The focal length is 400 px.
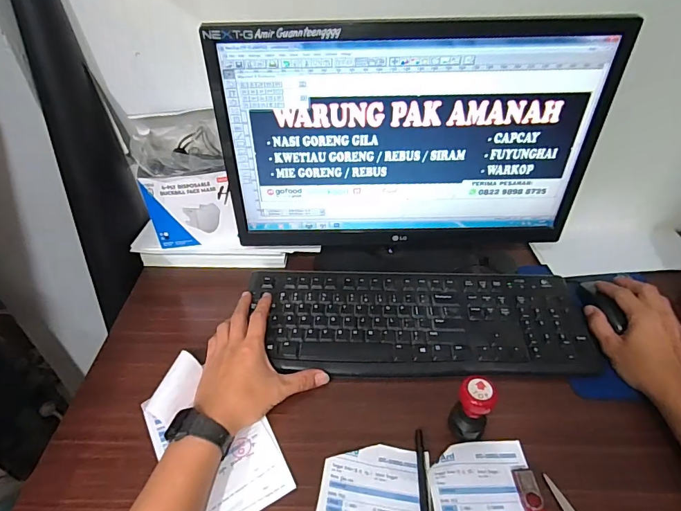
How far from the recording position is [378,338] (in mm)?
506

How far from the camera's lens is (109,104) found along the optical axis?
0.543m

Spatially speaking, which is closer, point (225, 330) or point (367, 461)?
point (367, 461)

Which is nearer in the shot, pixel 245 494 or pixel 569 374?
pixel 245 494

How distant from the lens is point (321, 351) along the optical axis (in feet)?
1.638

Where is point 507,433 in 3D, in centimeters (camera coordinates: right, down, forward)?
(18.1, 19.1, 44.3)

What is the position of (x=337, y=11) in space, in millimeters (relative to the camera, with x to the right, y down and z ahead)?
(-5, -381, 621)

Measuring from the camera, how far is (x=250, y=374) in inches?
17.35

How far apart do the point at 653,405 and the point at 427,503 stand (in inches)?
10.79

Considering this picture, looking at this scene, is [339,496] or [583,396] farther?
[583,396]

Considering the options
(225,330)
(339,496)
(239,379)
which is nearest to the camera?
(339,496)

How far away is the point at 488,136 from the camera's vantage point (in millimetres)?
469

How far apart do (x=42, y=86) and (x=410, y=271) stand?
53.1 centimetres

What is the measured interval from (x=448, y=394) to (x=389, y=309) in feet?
0.416

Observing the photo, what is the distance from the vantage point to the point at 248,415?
42.2 cm

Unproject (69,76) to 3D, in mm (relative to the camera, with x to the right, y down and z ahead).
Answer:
(-340, -225, 496)

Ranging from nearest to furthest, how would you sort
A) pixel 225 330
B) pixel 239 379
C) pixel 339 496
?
pixel 339 496
pixel 239 379
pixel 225 330

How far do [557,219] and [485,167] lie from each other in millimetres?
132

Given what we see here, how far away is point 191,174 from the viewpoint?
518 mm

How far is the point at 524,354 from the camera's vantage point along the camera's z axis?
0.491 metres

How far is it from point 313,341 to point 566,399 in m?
0.300

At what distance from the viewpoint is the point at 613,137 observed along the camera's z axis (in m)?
0.719

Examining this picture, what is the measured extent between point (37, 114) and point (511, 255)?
69.3 centimetres
